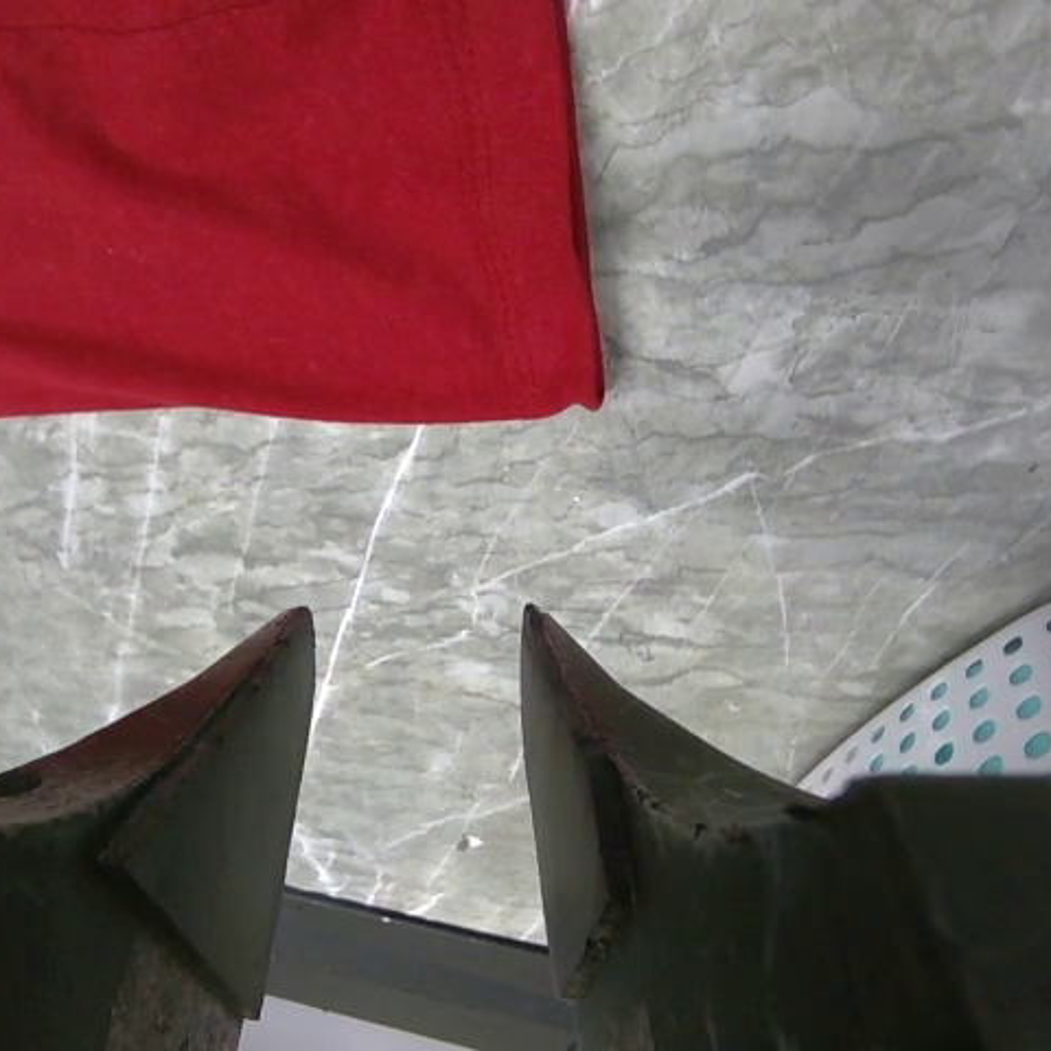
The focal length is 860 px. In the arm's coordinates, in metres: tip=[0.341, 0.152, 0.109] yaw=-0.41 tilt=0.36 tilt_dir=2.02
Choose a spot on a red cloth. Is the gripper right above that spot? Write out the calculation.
Red cloth: at (5, 206)
Spot straight below the gripper: (524, 392)
Error right in the image ≈ -0.141 m
Error up in the image ≈ 0.037 m
Image right, in the arm's axes = (cos(yaw), sin(yaw)) = (cos(-0.41), sin(-0.41)) = (0.917, -0.399)
Image up, in the arm's axes = (-sin(yaw), cos(yaw)) = (0.399, 0.917)
Move = error right × image right + error up × image up = -0.141 × (0.917, -0.399) + 0.037 × (0.399, 0.917) = (-0.115, 0.090) m
Target = tip + move = (0.341, 0.152) + (-0.115, 0.090) = (0.226, 0.242) m
Distance to move = √((-0.115)² + 0.090²) = 0.146 m
Lined up (within 0.02 m)? 0.146 ≥ 0.02, so no
